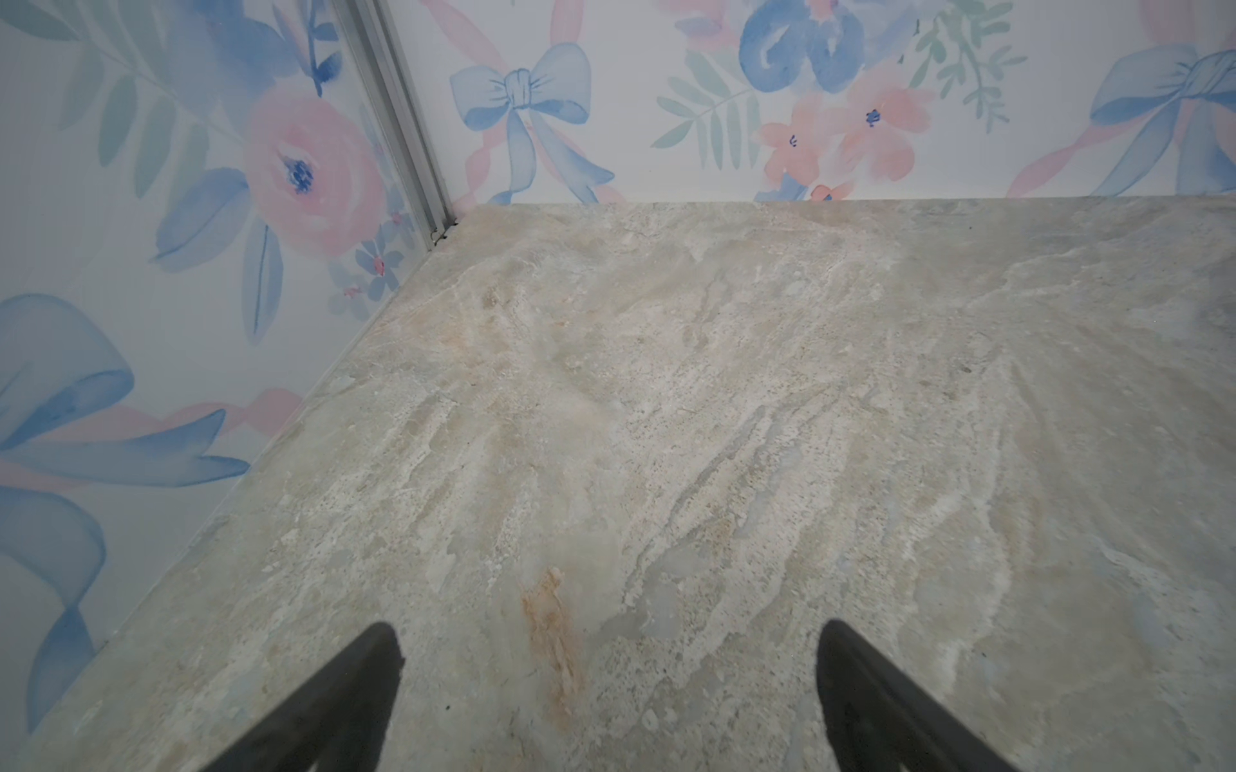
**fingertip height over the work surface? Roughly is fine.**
The tips are 92 millimeters up.

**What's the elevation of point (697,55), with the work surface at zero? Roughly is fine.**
It's 111 millimeters up.

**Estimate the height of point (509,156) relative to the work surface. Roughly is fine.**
It's 39 millimeters up.

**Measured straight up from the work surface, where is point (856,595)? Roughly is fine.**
Its height is 0 millimeters.

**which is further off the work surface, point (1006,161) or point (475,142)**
Point (475,142) is higher.

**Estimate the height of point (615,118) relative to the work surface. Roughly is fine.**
Its height is 68 millimeters.

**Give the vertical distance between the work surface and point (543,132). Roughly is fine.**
Its height is 59 millimeters.

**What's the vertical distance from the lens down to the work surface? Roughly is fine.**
The camera is at 194 millimeters.

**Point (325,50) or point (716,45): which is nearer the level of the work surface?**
Point (716,45) is lower.

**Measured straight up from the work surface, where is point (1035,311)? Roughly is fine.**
It's 0 millimeters up.

